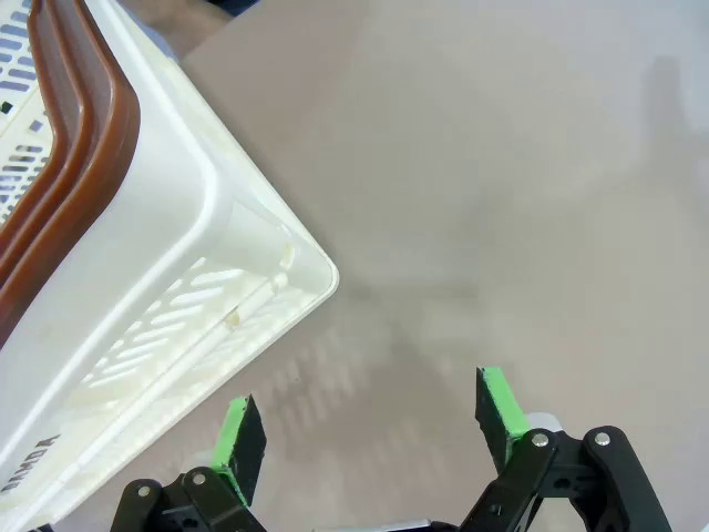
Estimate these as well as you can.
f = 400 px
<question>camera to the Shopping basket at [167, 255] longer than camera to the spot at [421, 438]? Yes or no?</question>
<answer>no</answer>
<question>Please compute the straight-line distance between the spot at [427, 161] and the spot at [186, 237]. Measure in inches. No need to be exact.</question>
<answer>around 8 inches</answer>
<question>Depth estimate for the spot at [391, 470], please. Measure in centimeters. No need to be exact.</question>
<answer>around 23 centimeters</answer>
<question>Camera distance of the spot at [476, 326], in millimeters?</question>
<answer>around 238 millimeters</answer>
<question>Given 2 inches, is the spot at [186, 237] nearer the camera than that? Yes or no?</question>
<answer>no</answer>
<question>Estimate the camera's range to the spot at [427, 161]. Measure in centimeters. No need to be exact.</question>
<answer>around 25 centimeters</answer>
